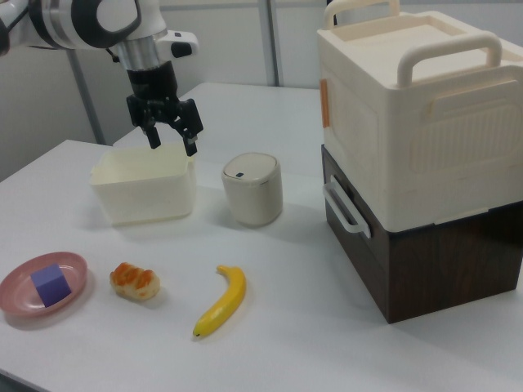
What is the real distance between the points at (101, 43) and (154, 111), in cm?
18.5
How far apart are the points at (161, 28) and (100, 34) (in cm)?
12.3
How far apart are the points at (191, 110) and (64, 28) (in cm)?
23.3
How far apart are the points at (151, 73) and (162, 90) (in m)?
0.032
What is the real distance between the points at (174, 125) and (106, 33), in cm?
20.2
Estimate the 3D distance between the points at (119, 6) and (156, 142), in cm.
29.3
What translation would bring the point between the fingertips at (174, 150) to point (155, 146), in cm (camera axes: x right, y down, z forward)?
-3.9, -0.9, 1.9
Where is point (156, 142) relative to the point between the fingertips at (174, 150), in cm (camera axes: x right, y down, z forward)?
-3.7, -1.7, 1.9
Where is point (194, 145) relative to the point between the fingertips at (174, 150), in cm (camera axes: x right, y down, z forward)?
4.2, -0.5, -4.2
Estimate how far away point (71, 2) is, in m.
0.656
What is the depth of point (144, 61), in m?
0.780
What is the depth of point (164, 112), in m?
0.846
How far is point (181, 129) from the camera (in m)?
0.851
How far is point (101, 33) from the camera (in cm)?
68.2
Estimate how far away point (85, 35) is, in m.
0.676
